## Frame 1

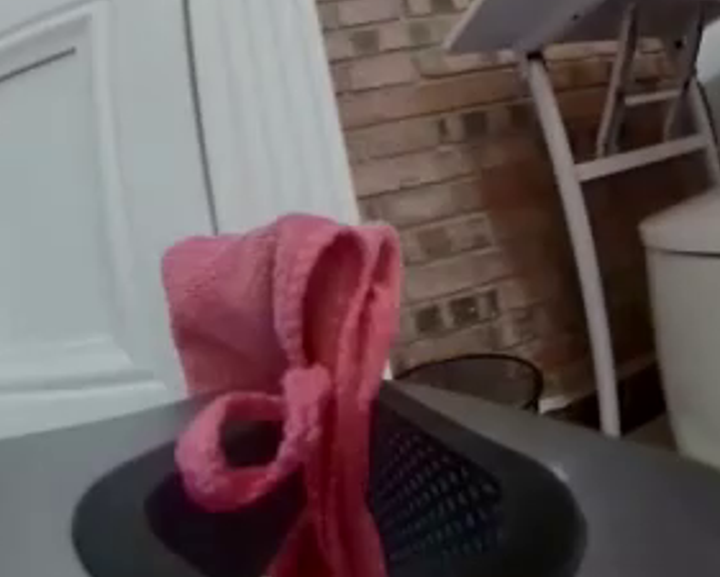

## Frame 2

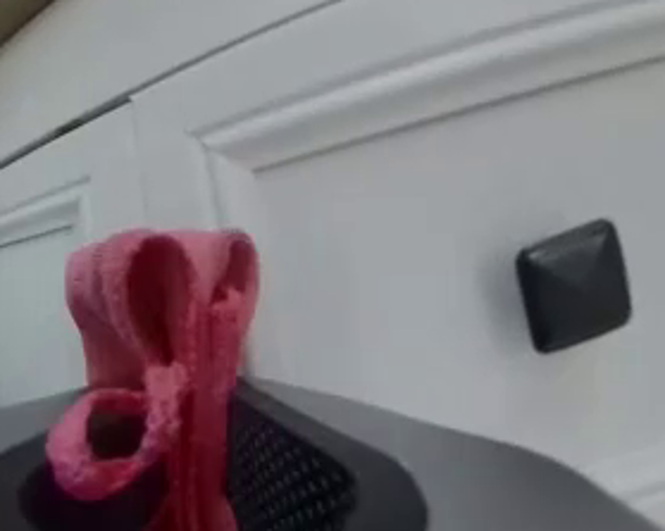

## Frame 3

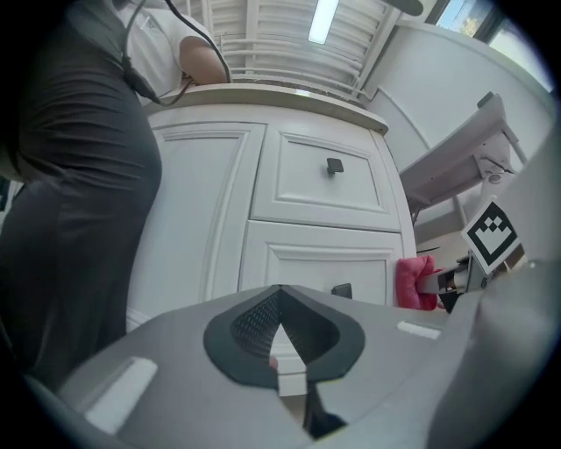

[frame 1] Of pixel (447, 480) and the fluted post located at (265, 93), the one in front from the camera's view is pixel (447, 480).
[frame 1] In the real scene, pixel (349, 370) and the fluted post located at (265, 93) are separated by 98 mm, point to point.
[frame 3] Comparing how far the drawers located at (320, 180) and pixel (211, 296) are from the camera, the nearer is pixel (211, 296).
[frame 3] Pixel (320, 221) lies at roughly 197 mm from the camera.
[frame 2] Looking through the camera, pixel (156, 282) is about 88 mm away.
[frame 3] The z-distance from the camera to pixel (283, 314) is 97 mm.
